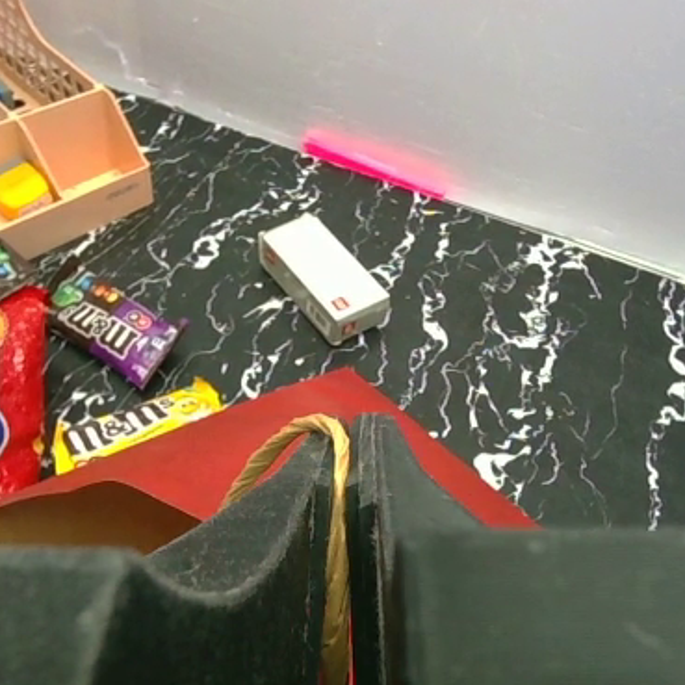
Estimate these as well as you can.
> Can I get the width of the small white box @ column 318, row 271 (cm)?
I'd estimate 6.1 cm.
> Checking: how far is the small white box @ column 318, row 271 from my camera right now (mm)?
603 mm or so.
